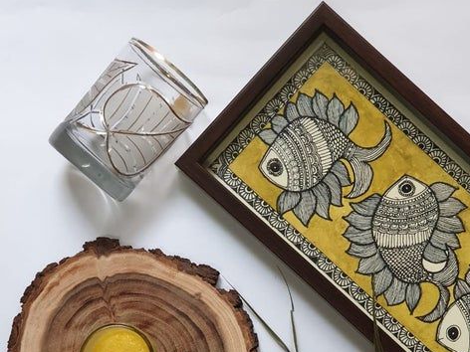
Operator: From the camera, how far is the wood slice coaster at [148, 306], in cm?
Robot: 75.9 cm
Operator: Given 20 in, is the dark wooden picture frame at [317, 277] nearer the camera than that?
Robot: no
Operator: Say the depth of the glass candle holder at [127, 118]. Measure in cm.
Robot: 73.4 cm
